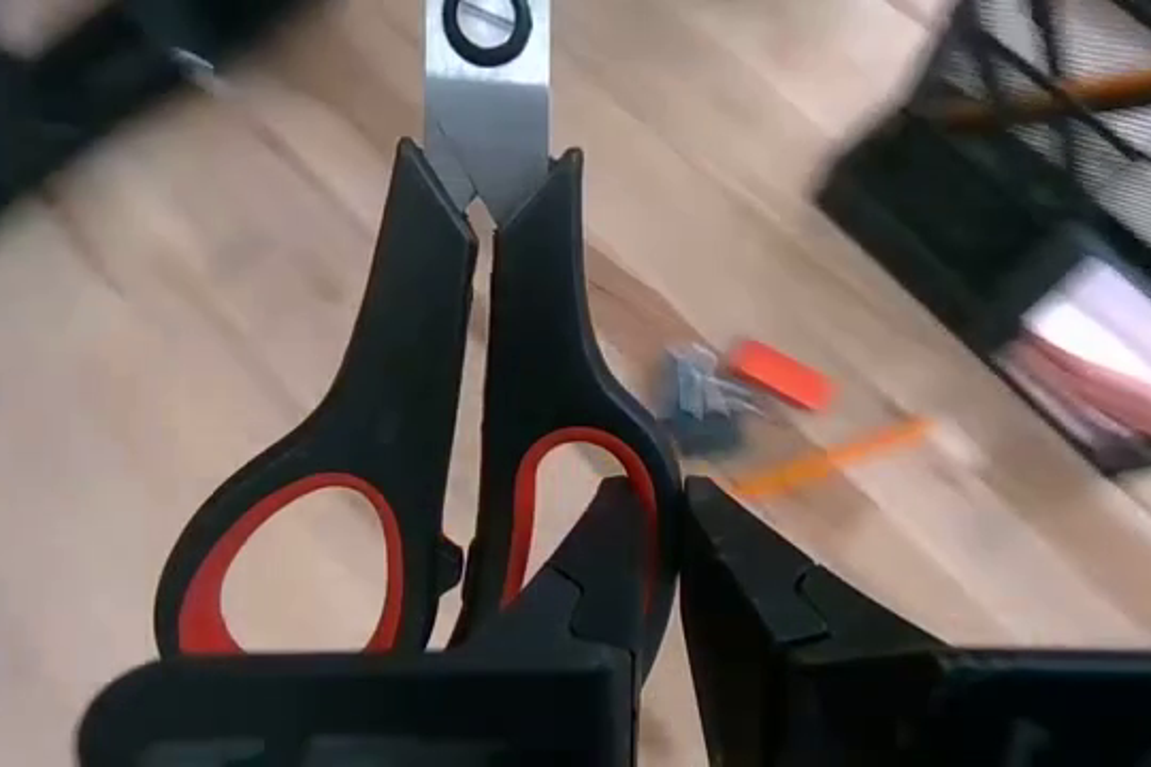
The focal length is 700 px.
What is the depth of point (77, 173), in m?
0.42
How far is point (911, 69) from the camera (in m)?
0.40
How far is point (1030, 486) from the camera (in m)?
0.33
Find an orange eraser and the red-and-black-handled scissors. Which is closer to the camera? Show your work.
Orange eraser: at (762, 363), depth ~ 34.9 cm
Red-and-black-handled scissors: at (367, 446), depth ~ 9.8 cm
Comparison: 9.8 < 34.9
Answer: red-and-black-handled scissors
